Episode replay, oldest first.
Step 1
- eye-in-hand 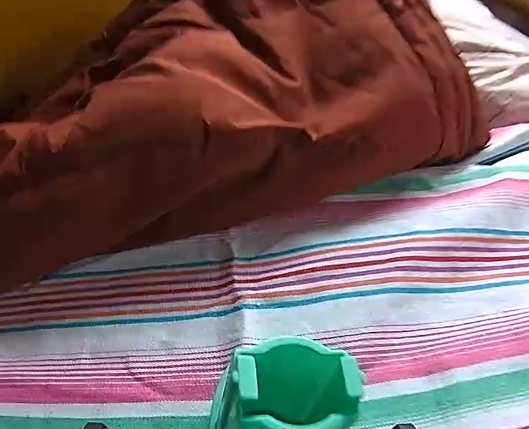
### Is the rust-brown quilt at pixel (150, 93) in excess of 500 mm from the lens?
no

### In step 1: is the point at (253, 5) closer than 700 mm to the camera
yes

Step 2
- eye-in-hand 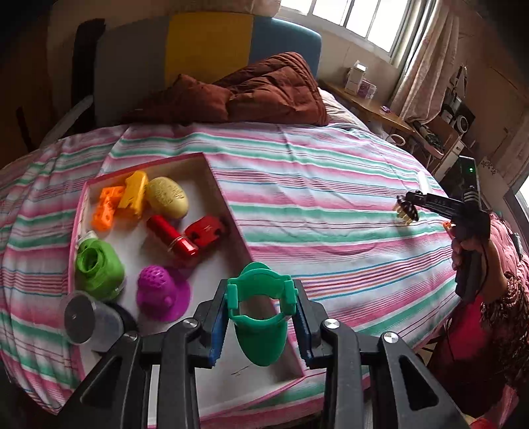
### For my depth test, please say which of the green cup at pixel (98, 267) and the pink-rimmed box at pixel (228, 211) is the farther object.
the pink-rimmed box

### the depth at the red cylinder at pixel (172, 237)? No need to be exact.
approximately 188 mm

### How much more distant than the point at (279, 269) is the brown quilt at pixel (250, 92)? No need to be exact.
approximately 186 mm

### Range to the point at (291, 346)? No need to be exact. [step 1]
approximately 111 mm

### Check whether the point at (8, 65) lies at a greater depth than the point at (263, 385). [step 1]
yes

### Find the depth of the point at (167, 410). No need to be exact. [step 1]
approximately 154 mm

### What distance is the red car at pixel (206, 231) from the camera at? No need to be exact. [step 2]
approximately 211 mm

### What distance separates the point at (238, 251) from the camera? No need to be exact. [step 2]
approximately 210 mm

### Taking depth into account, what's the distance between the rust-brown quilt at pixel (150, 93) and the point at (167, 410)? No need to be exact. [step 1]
approximately 146 mm

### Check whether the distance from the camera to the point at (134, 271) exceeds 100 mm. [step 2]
yes

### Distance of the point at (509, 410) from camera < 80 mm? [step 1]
no

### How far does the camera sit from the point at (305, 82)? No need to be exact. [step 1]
approximately 244 mm

